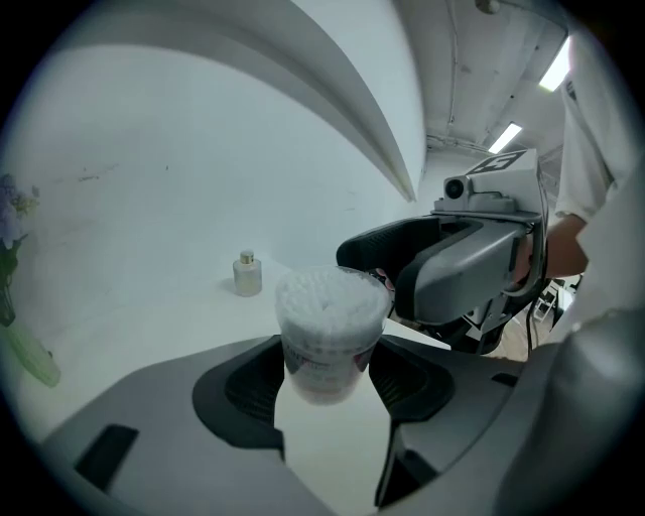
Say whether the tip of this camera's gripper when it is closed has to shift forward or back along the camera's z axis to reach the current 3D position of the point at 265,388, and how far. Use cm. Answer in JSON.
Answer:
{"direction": "back", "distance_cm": 4.9}

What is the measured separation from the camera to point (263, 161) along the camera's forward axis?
39.7cm

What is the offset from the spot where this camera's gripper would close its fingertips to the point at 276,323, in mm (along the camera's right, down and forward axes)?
(-103, 74, 180)

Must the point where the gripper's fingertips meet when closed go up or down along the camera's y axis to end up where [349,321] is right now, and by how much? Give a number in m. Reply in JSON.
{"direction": "up", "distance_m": 0.030}

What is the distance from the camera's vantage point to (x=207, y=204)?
31.4cm

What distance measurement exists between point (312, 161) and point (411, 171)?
1769mm

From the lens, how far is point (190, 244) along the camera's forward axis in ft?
1.018

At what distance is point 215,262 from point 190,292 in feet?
0.354

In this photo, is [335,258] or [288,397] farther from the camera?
[335,258]

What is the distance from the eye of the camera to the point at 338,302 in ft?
0.204

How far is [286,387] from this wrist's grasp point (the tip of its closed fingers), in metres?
0.160

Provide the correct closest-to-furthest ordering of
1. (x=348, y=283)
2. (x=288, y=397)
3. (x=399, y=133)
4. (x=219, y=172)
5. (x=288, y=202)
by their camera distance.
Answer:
(x=348, y=283) < (x=288, y=397) < (x=219, y=172) < (x=288, y=202) < (x=399, y=133)

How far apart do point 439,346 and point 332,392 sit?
1.116 ft

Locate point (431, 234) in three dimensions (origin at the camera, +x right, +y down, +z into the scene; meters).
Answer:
(0.096, -0.023, 0.118)

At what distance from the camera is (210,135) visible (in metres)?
0.251

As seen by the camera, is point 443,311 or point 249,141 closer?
point 443,311

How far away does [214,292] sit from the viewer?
32.6cm

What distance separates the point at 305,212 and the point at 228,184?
337mm

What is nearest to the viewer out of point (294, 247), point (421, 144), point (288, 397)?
point (288, 397)

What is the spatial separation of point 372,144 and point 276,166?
86.9 cm

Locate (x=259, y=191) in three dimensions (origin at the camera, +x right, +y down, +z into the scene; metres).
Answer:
(-0.197, -0.210, 0.427)

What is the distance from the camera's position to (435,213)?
12.7 cm

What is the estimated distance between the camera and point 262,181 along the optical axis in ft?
1.384

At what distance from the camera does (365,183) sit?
1.026 m

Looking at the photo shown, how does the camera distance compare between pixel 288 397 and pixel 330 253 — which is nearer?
pixel 288 397

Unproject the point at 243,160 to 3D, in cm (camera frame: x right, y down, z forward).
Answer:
(-22.0, -27.3, 34.7)

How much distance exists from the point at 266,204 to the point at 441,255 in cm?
50.7
